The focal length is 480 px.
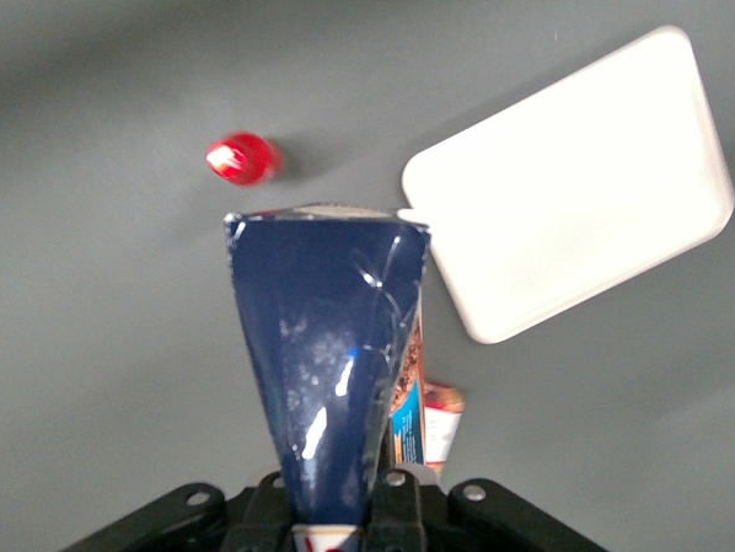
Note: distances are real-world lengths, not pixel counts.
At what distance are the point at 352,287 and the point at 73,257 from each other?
1.736 ft

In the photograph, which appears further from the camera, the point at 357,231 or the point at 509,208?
the point at 509,208

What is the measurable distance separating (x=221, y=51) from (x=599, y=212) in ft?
1.429

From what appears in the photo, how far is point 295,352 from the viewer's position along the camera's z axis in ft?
0.318

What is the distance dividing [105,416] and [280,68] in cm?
44.6

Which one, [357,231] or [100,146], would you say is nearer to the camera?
[357,231]

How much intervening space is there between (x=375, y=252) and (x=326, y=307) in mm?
15

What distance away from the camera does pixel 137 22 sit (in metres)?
0.476

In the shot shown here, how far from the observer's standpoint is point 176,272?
0.529 m

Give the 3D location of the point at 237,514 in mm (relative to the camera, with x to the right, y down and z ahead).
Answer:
(-30, 56, 111)

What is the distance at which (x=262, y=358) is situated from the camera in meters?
0.098

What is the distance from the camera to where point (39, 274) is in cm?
52.6

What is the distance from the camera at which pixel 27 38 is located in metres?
0.477

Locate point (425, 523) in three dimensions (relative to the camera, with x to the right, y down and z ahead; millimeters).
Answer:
(13, 55, 104)

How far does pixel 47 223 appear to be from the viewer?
515 millimetres

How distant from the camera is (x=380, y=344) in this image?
10.0 cm

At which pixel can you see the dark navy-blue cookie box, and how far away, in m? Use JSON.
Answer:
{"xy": [328, 338], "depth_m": 0.097}
